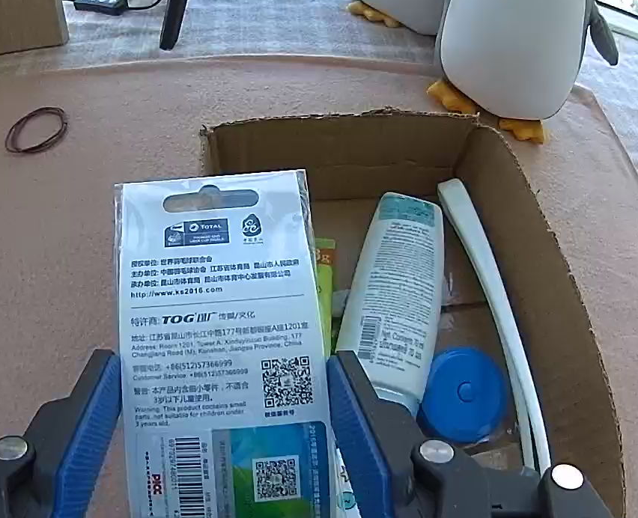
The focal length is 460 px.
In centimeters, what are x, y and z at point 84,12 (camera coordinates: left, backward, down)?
(24.8, -40.9, -27.6)

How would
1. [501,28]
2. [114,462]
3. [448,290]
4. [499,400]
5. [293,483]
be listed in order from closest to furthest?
[293,483], [114,462], [499,400], [448,290], [501,28]

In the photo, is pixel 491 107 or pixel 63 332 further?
pixel 491 107

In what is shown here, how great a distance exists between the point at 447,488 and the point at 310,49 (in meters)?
0.390

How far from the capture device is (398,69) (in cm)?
37.8

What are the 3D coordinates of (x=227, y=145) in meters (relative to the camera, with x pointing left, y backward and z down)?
(0.048, -0.238, -0.061)

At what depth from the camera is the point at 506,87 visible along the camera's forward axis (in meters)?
0.313

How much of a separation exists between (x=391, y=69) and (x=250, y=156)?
0.196 m

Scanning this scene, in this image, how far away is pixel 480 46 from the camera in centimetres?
30.2

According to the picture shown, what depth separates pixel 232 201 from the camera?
13.0cm

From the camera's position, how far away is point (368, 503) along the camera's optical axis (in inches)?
3.13

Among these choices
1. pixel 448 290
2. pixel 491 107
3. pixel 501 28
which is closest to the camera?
pixel 448 290

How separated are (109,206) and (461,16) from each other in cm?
28.6

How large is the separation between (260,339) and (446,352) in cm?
14.1

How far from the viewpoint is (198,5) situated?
420mm

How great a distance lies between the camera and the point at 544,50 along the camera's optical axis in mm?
285

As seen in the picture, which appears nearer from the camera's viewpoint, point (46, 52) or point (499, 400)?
point (499, 400)

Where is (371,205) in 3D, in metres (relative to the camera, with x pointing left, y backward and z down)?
(-0.033, -0.286, -0.033)

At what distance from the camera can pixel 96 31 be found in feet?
1.256

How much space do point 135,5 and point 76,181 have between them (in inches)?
10.23

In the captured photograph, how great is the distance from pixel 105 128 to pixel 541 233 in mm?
299

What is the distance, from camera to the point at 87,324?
22.8 cm

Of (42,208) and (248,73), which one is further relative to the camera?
(248,73)
